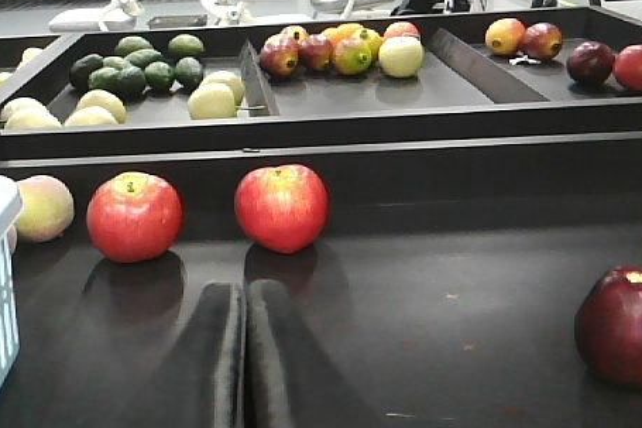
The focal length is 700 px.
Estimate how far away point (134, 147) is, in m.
0.933
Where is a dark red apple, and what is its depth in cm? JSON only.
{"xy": [589, 64], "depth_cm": 117.9}
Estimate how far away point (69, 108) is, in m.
1.261
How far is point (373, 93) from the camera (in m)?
1.258
